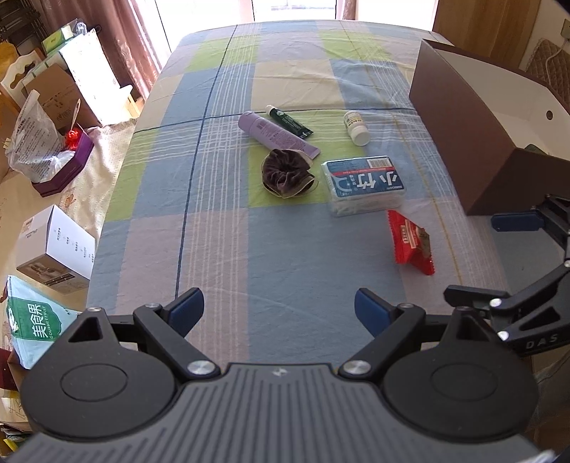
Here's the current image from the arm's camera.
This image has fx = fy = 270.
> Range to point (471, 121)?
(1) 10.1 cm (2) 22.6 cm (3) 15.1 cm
2
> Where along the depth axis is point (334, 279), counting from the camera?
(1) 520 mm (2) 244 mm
2
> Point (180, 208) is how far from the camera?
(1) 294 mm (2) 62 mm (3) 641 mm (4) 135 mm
1
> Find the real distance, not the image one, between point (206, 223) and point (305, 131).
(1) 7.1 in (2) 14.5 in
1
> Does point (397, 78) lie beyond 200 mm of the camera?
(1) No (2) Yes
2
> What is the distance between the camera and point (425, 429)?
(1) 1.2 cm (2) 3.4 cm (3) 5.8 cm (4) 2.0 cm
2
